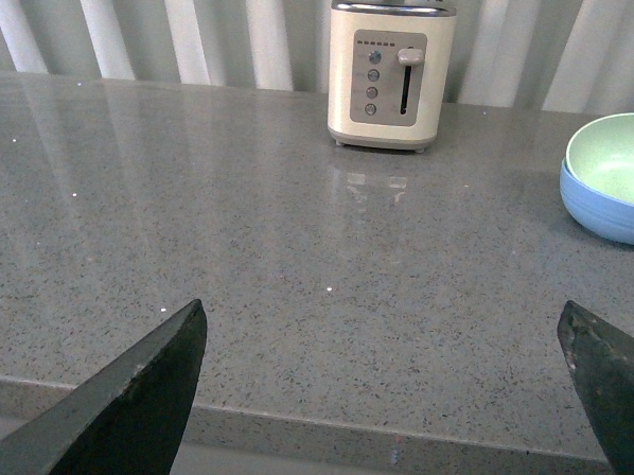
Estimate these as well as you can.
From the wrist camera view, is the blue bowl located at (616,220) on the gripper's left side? nope
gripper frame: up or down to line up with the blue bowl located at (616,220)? down
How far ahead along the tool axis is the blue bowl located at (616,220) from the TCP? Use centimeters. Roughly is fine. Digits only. 24
